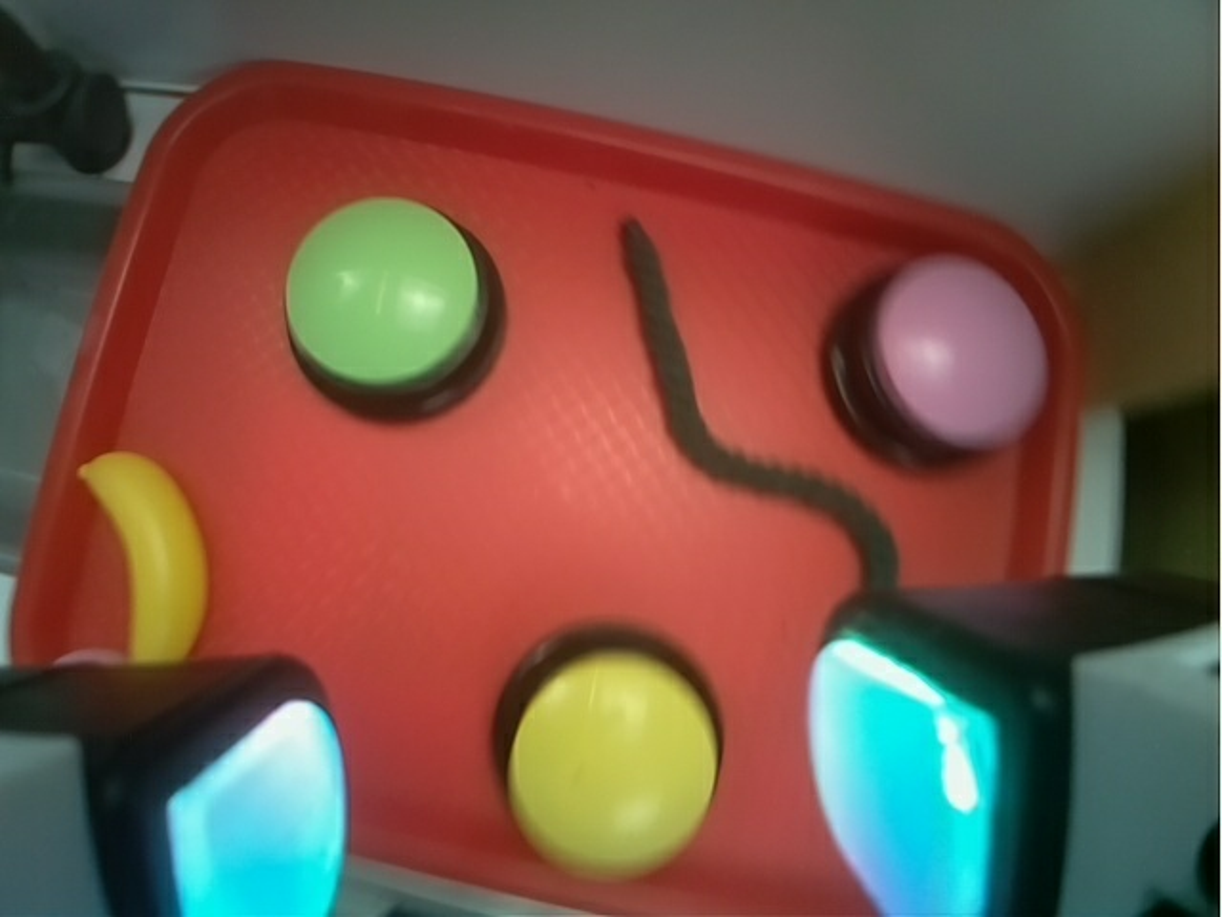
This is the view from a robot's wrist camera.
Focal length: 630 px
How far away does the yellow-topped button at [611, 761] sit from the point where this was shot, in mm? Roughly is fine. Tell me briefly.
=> In camera coordinates, the yellow-topped button at [611, 761] has a depth of 210 millimetres.
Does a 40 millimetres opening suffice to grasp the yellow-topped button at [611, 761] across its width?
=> no
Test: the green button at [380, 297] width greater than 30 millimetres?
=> yes
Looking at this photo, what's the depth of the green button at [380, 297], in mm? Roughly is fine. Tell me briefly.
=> From the lens, the green button at [380, 297] is about 228 millimetres away.
